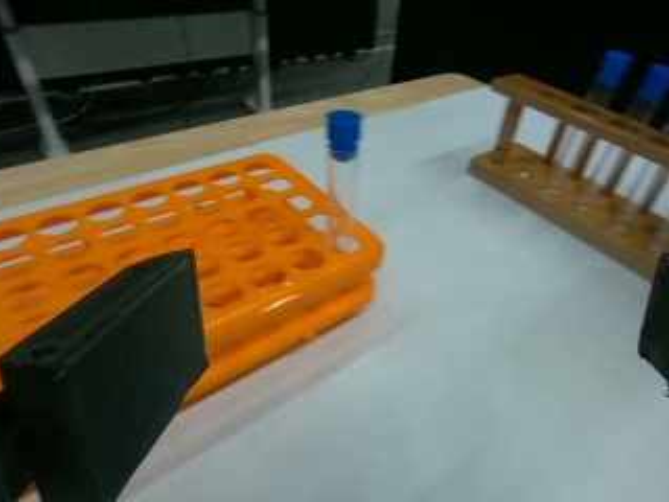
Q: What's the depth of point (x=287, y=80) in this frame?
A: 2.22 metres
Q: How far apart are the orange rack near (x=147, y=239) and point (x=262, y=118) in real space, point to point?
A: 0.31 metres
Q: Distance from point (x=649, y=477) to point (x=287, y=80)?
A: 2.25 metres
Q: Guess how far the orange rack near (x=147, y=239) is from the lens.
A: 0.24 metres
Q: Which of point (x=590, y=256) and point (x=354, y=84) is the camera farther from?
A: point (x=354, y=84)
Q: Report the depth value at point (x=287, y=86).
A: 2.16 metres
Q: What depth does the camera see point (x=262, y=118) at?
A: 0.51 metres
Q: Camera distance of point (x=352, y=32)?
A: 2.47 metres
